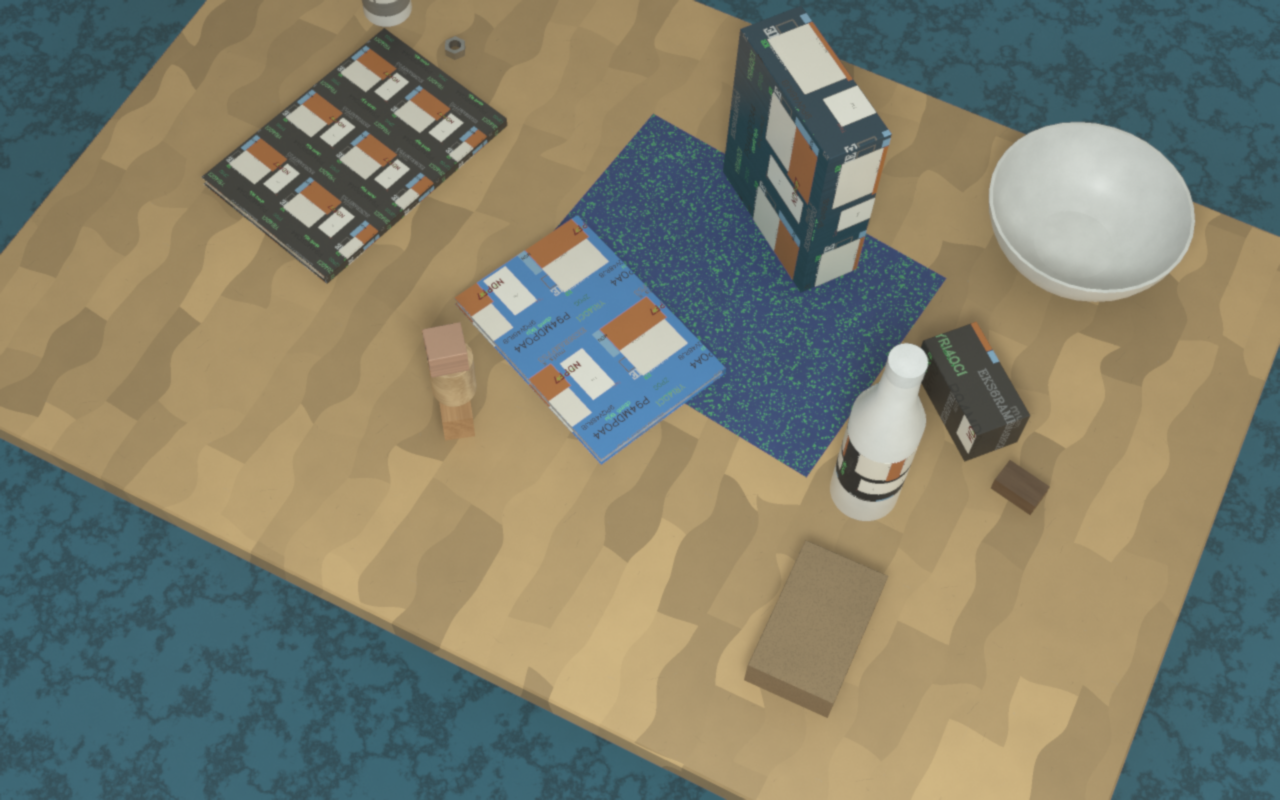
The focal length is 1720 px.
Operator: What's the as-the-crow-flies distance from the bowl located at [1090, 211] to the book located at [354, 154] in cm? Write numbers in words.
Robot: seventy-one centimetres
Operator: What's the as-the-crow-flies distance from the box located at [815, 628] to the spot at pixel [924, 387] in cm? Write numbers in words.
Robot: twenty-seven centimetres
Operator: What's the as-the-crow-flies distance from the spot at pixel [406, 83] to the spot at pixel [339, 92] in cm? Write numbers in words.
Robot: seven centimetres
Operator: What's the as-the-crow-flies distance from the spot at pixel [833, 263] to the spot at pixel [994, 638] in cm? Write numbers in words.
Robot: thirty-seven centimetres
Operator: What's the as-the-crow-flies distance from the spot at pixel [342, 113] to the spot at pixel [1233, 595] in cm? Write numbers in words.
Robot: one hundred forty-one centimetres
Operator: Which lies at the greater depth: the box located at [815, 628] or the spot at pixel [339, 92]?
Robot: the spot at pixel [339, 92]
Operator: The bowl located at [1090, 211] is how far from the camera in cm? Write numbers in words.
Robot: one hundred sixty-four centimetres
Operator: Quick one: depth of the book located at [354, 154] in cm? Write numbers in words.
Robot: one hundred sixty-four centimetres
